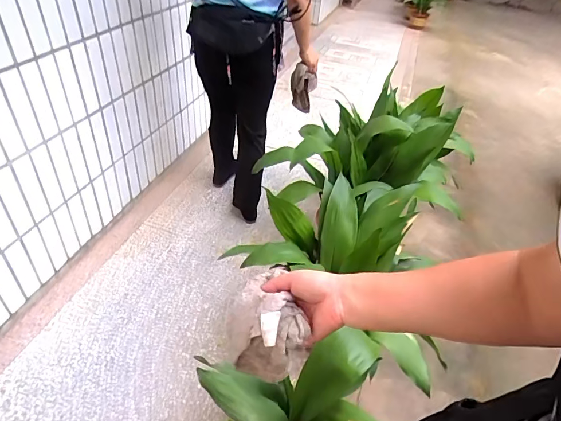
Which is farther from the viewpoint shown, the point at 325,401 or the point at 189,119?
the point at 189,119

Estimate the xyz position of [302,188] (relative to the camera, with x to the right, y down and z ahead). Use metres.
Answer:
(0.087, -0.083, 1.501)

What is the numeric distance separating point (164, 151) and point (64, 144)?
2.438 ft

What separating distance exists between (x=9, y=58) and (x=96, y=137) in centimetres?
45.9

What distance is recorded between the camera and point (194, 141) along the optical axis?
2.496m

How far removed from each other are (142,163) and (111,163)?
0.777 ft

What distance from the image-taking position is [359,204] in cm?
128.7

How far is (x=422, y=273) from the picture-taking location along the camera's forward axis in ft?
1.368

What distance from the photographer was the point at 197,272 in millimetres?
1650

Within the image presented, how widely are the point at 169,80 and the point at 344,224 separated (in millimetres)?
1330

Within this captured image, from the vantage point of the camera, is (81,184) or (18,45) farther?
(81,184)

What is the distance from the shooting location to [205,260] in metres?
1.694

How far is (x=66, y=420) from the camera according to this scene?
3.837 feet

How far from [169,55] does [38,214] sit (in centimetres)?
99.9

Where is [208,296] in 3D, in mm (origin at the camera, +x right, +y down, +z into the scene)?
(-286, 346, 1566)

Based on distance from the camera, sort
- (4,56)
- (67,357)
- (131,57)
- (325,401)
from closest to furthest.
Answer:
(325,401), (4,56), (67,357), (131,57)

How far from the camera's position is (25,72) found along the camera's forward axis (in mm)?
1216

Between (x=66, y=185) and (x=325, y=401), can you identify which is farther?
(x=66, y=185)

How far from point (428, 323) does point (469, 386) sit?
99.2 cm

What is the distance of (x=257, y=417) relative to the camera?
32.82 inches

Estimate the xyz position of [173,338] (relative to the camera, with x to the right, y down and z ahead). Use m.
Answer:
(-0.381, 0.457, 1.397)

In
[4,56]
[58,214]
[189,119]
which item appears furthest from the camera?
[189,119]

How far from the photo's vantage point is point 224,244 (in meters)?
1.821
